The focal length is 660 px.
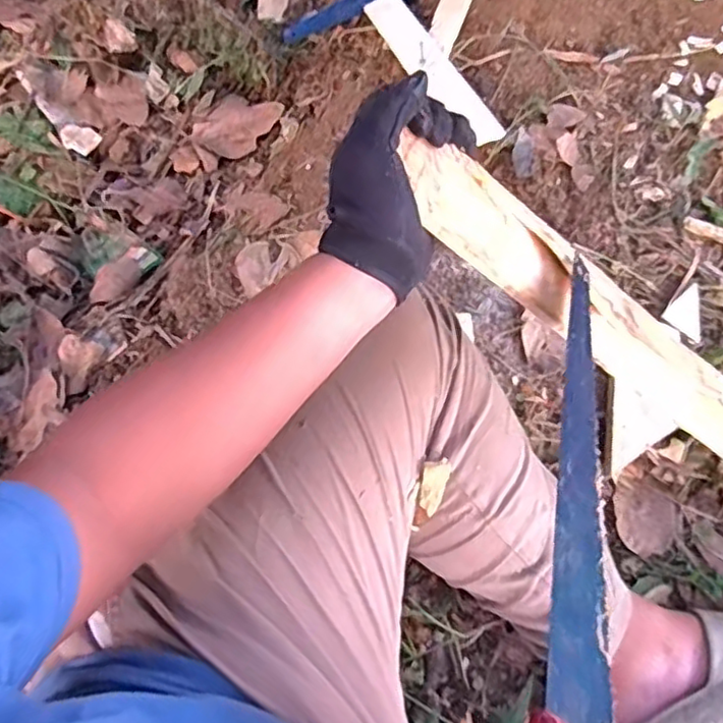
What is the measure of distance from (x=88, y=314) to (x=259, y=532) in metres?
0.498

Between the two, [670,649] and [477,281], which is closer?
[670,649]

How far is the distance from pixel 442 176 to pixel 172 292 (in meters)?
0.451

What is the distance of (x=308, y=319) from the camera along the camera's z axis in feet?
1.371

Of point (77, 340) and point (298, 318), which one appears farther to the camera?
point (77, 340)

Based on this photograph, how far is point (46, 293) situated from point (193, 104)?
0.391m

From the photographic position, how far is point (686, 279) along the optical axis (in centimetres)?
82.2

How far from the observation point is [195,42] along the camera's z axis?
104.7 cm

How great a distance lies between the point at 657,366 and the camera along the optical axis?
1.871 feet

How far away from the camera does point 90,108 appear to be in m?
1.033

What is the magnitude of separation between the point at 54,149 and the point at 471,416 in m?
0.806

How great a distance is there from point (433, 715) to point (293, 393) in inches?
14.51

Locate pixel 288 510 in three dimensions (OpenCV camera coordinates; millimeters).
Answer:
(-54, 111, 499)

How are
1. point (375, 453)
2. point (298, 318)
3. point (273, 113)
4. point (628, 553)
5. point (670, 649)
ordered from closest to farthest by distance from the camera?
point (298, 318)
point (375, 453)
point (670, 649)
point (628, 553)
point (273, 113)

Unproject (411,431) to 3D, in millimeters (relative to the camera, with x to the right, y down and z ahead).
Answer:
(42, 57, 547)

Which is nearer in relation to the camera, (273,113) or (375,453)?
(375,453)

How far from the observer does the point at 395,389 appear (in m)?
0.538

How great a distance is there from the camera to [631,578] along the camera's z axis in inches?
28.04

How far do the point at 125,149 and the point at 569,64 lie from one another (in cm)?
67.3

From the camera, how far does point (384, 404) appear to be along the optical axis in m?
0.535

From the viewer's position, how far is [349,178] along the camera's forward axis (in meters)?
0.416

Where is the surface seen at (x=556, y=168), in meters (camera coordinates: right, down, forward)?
(0.252, -0.250, 0.838)

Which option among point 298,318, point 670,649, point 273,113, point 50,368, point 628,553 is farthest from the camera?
point 273,113
